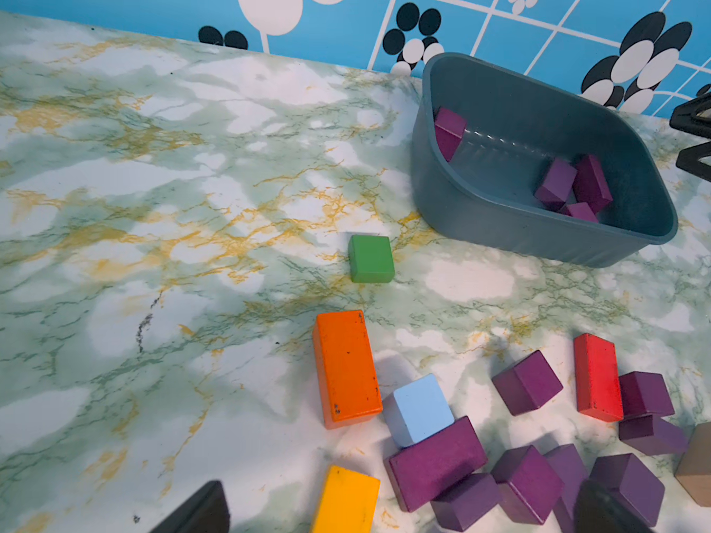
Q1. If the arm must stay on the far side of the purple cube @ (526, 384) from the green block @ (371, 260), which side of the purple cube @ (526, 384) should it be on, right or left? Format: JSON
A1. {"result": "right"}

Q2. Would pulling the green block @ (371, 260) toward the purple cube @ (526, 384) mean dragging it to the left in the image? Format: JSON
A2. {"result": "no"}

